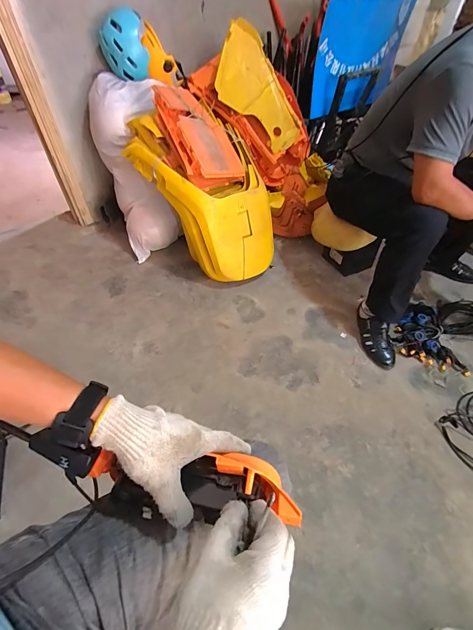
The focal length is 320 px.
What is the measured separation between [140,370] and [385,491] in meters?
0.805

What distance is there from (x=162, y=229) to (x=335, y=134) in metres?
1.387

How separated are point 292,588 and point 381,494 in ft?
1.030

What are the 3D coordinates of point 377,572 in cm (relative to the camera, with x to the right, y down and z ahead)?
(32.1, 58.9, 72.2)

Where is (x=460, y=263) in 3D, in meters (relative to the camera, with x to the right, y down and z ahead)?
(0.975, -0.225, 1.375)

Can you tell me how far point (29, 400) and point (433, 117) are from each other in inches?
38.68

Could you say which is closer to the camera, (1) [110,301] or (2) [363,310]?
(2) [363,310]

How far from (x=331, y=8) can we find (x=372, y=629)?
2492mm

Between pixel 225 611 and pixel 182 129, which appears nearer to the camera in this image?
pixel 225 611

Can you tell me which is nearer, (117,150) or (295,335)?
(295,335)

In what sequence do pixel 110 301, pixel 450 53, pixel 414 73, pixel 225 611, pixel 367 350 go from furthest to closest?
pixel 110 301 → pixel 367 350 → pixel 414 73 → pixel 450 53 → pixel 225 611

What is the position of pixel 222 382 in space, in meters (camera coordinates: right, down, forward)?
(-0.048, 0.225, 1.055)

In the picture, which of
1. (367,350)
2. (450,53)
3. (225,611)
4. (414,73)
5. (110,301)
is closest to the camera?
(225,611)

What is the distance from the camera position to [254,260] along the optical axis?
132.5 cm

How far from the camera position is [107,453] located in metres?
0.402

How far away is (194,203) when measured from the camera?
1.168 meters

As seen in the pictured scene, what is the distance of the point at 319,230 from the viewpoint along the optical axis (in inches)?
52.42

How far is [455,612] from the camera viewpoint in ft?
2.191

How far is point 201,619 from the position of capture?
25.3cm

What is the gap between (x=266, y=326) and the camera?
121.3 centimetres

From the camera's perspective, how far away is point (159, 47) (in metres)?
1.402

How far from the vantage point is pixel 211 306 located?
4.270 ft

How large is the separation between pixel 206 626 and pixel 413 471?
81.1cm
